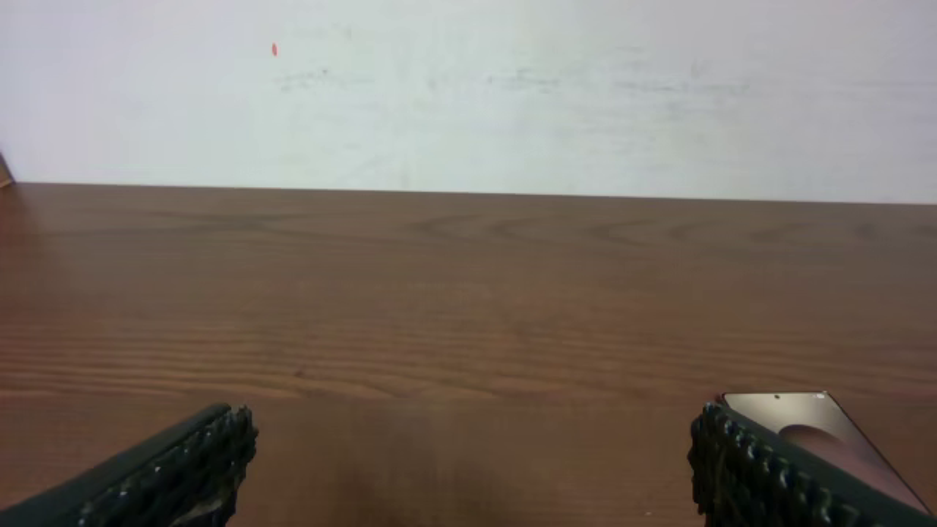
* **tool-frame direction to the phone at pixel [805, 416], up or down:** Down
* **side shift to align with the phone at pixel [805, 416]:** Right 21.8 cm
